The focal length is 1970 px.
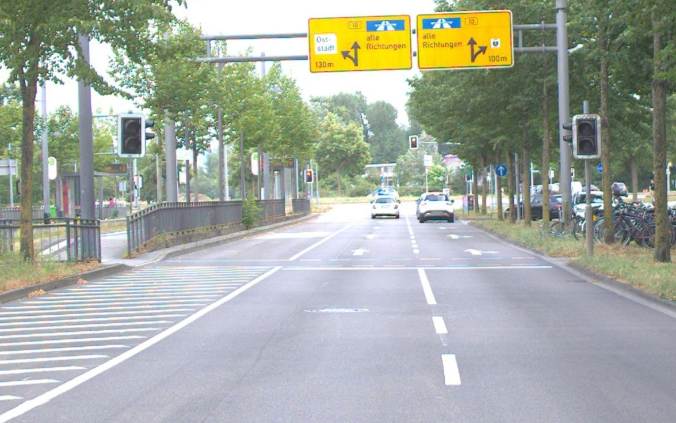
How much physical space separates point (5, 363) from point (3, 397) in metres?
3.02

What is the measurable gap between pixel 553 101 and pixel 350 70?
28.9 feet

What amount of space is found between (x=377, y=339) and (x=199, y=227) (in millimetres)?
37161

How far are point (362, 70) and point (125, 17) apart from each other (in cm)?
2598

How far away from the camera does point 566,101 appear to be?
6691 cm

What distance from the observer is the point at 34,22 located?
35196mm

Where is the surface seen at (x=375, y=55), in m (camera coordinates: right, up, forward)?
(1.19, 4.83, 61.55)

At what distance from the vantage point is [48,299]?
94.5ft

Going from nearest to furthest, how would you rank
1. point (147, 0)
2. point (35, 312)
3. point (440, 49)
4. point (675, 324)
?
point (675, 324) < point (35, 312) < point (147, 0) < point (440, 49)

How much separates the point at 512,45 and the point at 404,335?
41063mm

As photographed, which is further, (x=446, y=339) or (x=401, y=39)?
(x=401, y=39)

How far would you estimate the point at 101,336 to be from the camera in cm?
2122

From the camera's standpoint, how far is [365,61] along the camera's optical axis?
61.6 metres

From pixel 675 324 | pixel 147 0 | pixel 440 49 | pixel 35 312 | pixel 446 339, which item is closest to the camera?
pixel 446 339

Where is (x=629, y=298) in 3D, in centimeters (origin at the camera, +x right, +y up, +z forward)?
(420, -124, 2835)

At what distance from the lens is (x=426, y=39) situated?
202 ft

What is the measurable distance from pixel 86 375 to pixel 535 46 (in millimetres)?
51892

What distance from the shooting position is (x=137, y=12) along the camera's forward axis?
35.3 meters

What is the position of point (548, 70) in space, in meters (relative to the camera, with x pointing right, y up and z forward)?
(7.22, 4.79, 67.39)

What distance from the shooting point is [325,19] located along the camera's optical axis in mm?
61163

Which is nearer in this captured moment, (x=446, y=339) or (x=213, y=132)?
(x=446, y=339)

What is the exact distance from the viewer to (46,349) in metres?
19.3
